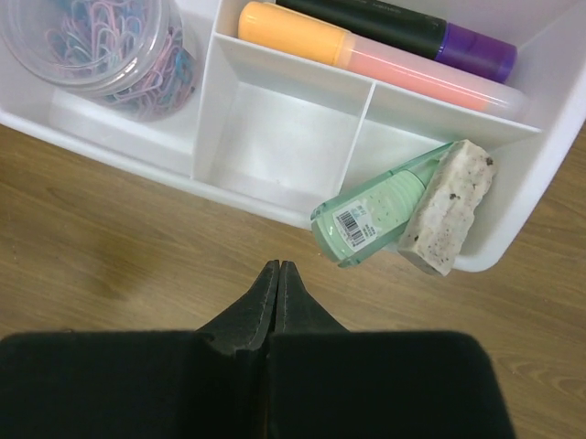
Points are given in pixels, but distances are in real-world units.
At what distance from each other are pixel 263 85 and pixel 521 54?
0.371ft

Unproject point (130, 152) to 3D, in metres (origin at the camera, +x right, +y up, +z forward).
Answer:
(-0.080, 0.034, 0.173)

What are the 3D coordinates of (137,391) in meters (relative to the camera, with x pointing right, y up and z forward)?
(-0.014, -0.015, 0.031)

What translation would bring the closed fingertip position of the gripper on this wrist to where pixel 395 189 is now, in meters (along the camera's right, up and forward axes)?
(0.046, 0.032, -0.006)

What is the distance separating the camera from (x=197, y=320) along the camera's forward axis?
15.22 inches

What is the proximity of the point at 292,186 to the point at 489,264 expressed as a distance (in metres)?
0.091

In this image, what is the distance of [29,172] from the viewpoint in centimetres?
39.3

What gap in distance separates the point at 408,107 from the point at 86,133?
5.95 inches

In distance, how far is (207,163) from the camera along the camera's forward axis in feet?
0.544

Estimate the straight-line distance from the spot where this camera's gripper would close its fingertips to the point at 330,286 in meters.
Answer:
0.239

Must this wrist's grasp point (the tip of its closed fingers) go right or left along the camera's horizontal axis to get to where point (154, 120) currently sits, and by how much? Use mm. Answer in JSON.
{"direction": "left", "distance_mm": 62}

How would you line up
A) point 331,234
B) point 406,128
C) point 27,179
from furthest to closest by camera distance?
point 27,179
point 406,128
point 331,234

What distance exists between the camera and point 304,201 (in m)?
0.172

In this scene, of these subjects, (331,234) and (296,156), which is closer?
(331,234)

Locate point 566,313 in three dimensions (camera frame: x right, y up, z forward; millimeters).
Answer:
(279, -95, 366)

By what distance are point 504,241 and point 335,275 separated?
9.82 inches

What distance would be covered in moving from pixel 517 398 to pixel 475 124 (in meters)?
0.363

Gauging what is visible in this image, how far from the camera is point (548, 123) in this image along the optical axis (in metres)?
0.123

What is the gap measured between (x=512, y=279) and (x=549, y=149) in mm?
295

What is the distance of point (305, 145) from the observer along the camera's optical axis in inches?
6.79

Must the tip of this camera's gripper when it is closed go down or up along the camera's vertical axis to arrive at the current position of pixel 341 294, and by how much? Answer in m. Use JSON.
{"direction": "down", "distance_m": 0.057}

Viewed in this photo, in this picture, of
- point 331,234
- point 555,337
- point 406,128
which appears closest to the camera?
point 331,234

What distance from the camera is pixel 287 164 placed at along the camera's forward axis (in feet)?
0.568

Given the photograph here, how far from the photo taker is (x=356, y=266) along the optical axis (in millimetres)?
380

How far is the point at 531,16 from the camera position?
13.7 cm

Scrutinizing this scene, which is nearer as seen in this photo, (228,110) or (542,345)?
(228,110)

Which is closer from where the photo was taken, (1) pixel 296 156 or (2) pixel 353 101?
(2) pixel 353 101
